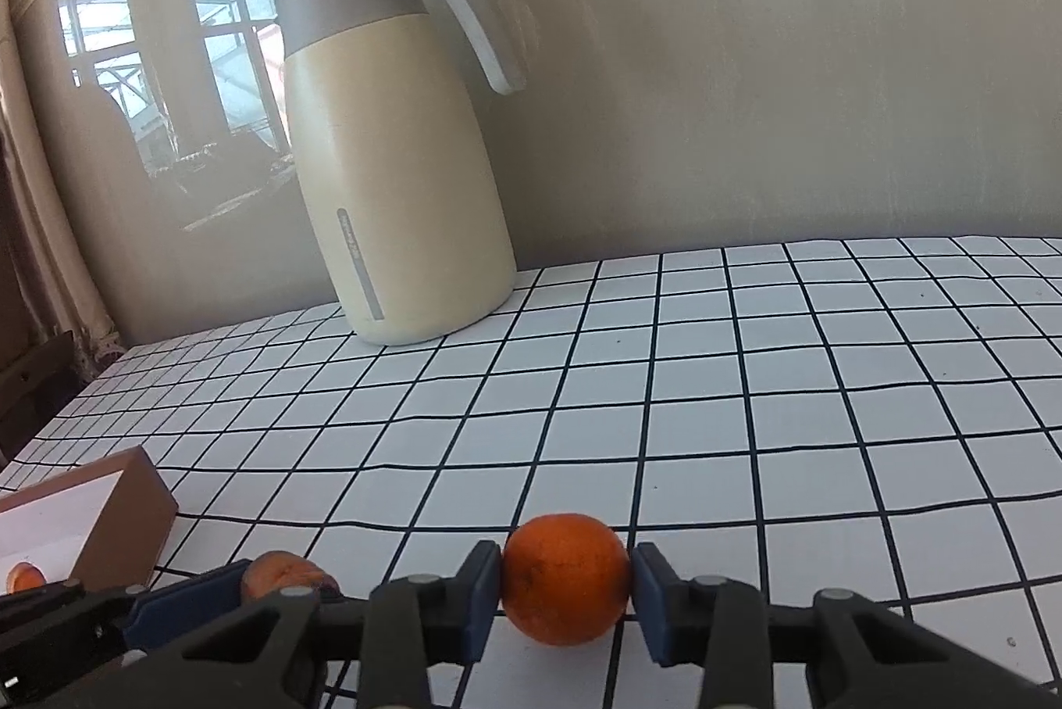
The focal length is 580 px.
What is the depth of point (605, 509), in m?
0.225
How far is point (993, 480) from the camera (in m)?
0.184
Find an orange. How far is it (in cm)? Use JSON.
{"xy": [565, 565], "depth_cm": 13.1}
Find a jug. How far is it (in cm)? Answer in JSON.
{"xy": [392, 163], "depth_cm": 32.1}
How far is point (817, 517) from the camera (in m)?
0.196
